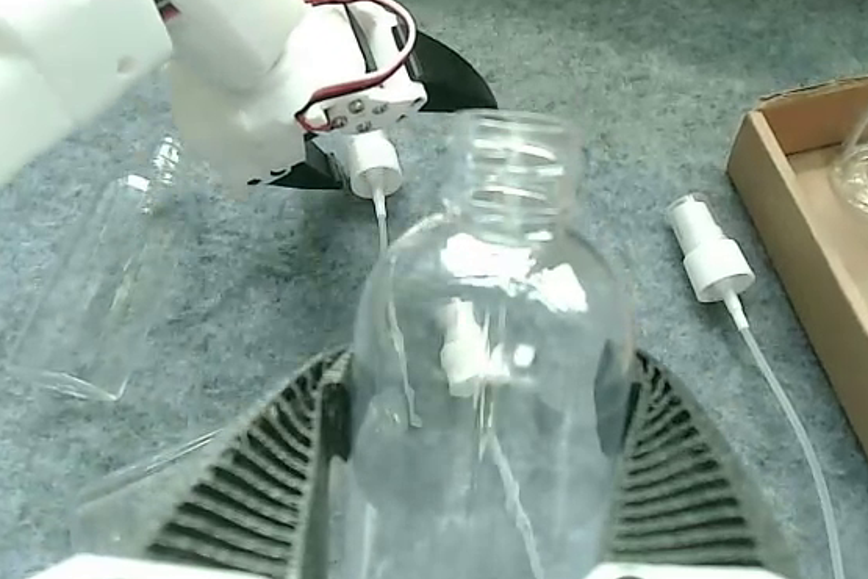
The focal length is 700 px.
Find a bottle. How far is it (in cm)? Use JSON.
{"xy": [80, 348], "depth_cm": 29.3}
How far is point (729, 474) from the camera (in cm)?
10.7
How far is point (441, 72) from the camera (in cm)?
25.3
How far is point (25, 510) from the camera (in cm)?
26.4
